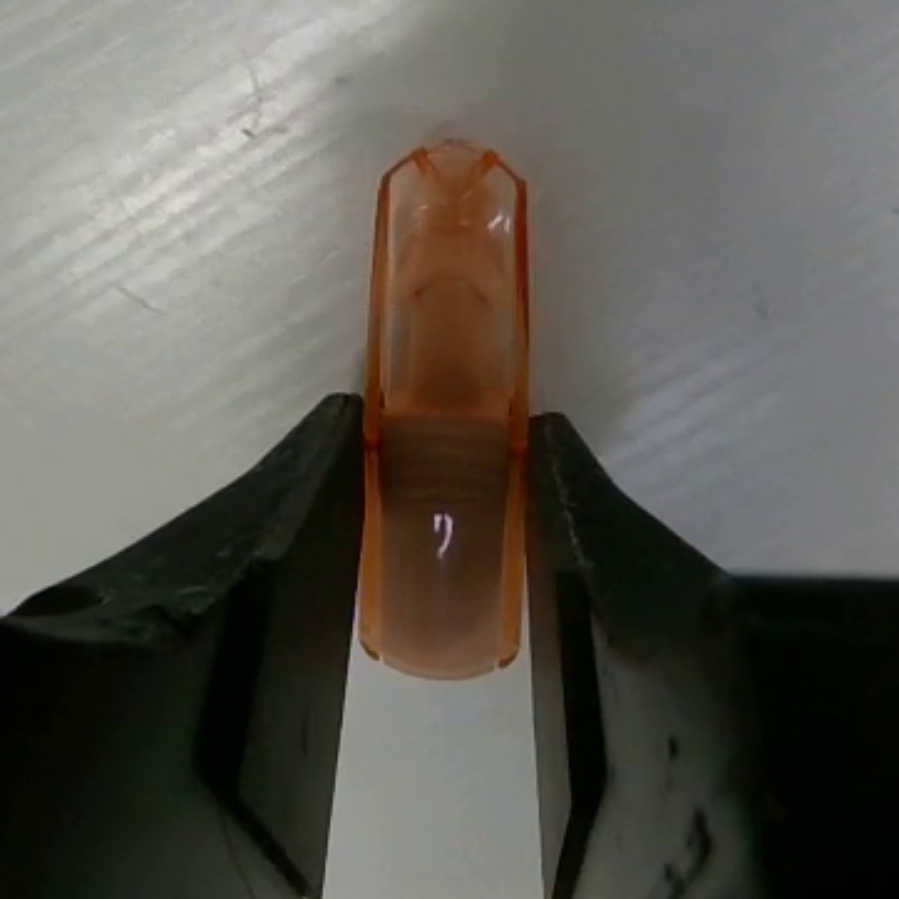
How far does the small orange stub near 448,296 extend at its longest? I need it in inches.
3 inches
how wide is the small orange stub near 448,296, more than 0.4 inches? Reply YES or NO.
YES
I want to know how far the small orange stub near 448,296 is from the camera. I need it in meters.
0.14 meters
